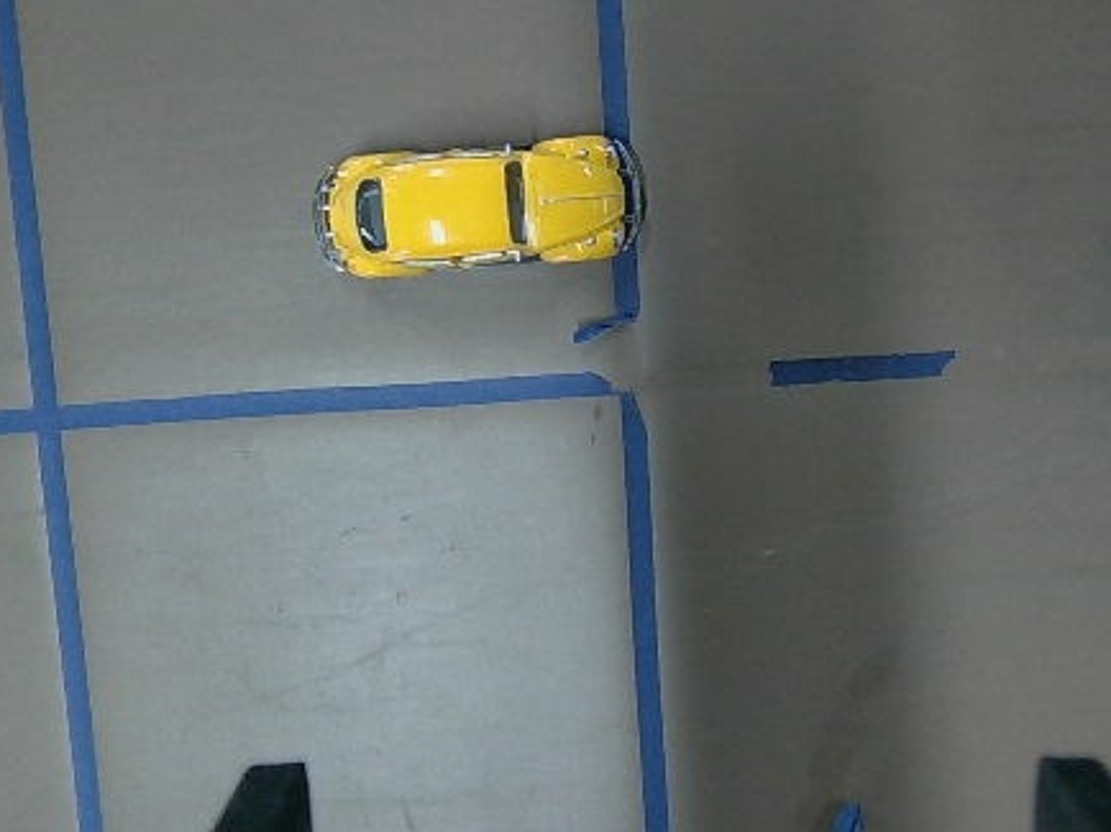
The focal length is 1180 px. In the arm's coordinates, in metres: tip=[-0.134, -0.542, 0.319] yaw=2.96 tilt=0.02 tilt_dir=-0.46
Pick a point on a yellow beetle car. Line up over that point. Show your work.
Yellow beetle car: pixel (561, 200)
Spot straight below the gripper: (636, 407)
Gap right in the image ≈ -0.028 m
Gap up in the image ≈ 0.084 m
Image right, in the arm's axes = (cos(yaw), sin(yaw)) = (cos(2.96), sin(2.96)) = (-0.984, 0.181)
Image up, in the arm's axes = (-sin(yaw), cos(yaw)) = (-0.181, -0.984)
Move = gap right × image right + gap up × image up = -0.028 × (-0.984, 0.181) + 0.084 × (-0.181, -0.984) = (0.012, -0.088) m
Goal = tip + move = (-0.134, -0.542) + (0.012, -0.088) = (-0.122, -0.630) m
Distance to move = √(0.012² + (-0.088)²) = 0.089 m
Lined up to begin with (within 0.02 m)? 0.089 ≥ 0.02, so no
